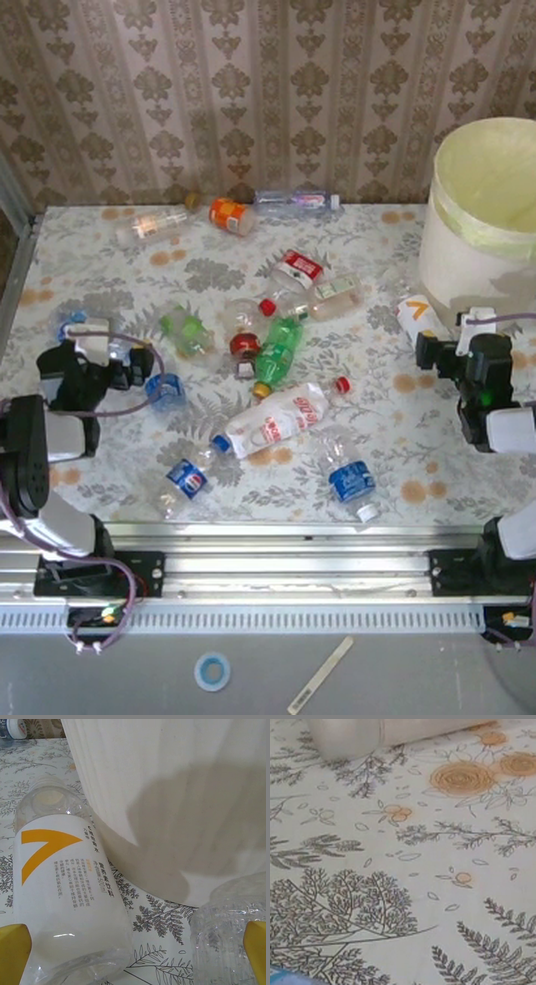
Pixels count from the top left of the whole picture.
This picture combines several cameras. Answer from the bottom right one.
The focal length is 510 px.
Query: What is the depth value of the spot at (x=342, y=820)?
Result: 30 cm
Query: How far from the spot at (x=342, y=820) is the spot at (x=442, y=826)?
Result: 6 cm
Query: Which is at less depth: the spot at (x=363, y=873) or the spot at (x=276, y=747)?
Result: The spot at (x=363, y=873)
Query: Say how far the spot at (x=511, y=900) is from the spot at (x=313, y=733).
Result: 17 cm
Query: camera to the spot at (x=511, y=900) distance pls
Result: 23 cm
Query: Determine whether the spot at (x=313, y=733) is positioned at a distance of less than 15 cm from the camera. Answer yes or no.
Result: No
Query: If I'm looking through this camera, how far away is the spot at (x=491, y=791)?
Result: 31 cm
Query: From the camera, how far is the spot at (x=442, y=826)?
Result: 28 cm
